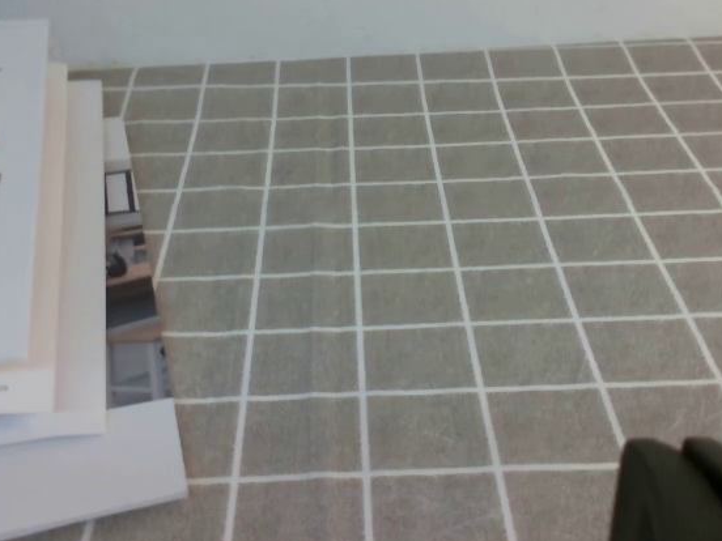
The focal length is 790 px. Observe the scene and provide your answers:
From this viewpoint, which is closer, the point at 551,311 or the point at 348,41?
the point at 551,311

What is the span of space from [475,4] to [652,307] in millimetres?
287

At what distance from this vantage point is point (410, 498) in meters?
0.29

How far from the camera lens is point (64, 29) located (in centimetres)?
55.3

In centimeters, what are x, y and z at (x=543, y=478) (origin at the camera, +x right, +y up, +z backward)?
(6.9, -7.9, -29.9)

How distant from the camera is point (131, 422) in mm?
305

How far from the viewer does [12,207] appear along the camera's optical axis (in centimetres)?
31.7

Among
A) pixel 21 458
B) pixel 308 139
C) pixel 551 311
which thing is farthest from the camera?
pixel 308 139

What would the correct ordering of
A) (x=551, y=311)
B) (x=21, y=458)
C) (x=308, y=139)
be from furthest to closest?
(x=308, y=139) > (x=551, y=311) > (x=21, y=458)

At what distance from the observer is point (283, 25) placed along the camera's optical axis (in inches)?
22.19

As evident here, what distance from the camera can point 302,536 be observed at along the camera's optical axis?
0.28 m

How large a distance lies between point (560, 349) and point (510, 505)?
0.09m

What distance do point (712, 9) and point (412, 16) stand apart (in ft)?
0.72

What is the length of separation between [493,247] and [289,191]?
0.12 m

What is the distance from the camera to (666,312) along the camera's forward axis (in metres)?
0.37

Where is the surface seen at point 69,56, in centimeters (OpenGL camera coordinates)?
(-20.5, 15.1, -56.6)

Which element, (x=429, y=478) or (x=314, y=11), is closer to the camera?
(x=429, y=478)

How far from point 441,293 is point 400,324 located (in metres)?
0.03

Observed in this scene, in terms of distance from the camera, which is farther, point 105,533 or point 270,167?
point 270,167

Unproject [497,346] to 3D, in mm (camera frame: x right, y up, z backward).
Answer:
(61, -34, -352)

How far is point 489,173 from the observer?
1.517 ft

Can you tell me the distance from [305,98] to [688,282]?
0.27 metres

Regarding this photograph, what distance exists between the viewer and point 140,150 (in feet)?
1.59
